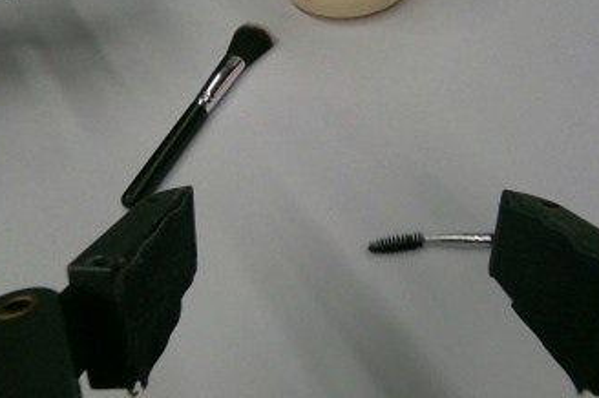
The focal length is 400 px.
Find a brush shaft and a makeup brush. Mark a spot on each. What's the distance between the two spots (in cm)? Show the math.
Brush shaft: at (152, 174), depth ≈ 22.4 cm
Makeup brush: at (252, 39), depth ≈ 26.7 cm
Difference in the image plane ≈ 10.5 cm
Depth difference = 26.7 - 22.4 = 4.3 cm
Distance = √(difference in the image plane² + depth difference²) = √(10.5² + 4.3²) = 11.3 cm
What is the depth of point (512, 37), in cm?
25.3
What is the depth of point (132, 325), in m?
0.067
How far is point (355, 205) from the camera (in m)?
0.205
